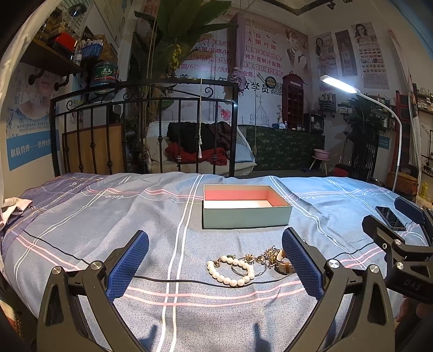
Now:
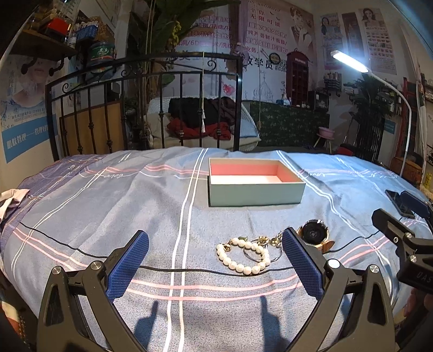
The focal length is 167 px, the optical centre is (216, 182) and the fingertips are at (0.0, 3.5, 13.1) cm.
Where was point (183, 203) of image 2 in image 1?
[179, 225]
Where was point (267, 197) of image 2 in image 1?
[256, 220]
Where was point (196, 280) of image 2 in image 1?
[188, 289]
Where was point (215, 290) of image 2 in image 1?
[204, 298]
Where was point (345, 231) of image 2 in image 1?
[329, 248]
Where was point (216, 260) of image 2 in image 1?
[206, 274]
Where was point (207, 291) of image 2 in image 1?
[197, 298]
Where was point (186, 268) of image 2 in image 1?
[179, 279]
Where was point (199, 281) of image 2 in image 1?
[190, 290]
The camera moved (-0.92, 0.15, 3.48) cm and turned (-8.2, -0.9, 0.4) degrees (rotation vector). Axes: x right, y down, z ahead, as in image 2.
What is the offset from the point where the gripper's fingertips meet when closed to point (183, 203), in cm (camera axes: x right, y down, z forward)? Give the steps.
In image 1: (179, 225)
Lens distortion: small
Without the rotation = (179, 225) rotated by (8.2, 0.9, -0.4) degrees = (183, 200)
Disparity in y = 200 - 203 = -3 px, too small to triangulate
Estimated depth ≈ 29.5 cm
Right of the camera = (x - centre x) × depth / focal length = (183 - 216) × 29.5 / 167 = -5.8 cm
Down from the camera = (y - centre y) × depth / focal length = (203 - 182) × 29.5 / 167 = 3.7 cm
From the fingertips = (right, down, depth) - fingertips = (-5.8, 3.7, 29.5) - (0.0, 3.5, 13.1) = (-5.8, 0.2, 16.4) cm
Between the fingers? no
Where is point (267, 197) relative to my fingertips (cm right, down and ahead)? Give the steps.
In image 1: (256, 220)
Lens distortion: small
Without the rotation = (256, 220) rotated by (8.2, 0.9, -0.4) degrees = (258, 195)
Disparity in x = 258 - 267 = -9 px, too small to triangulate
Estimated depth ≈ 31.5 cm
Right of the camera ≈ 10.0 cm
Down from the camera ≈ 3.0 cm
From the fingertips = (right, down, depth) - fingertips = (10.0, 3.0, 31.5) - (0.0, 3.5, 13.1) = (10.0, -0.5, 18.4) cm
Between the fingers? no
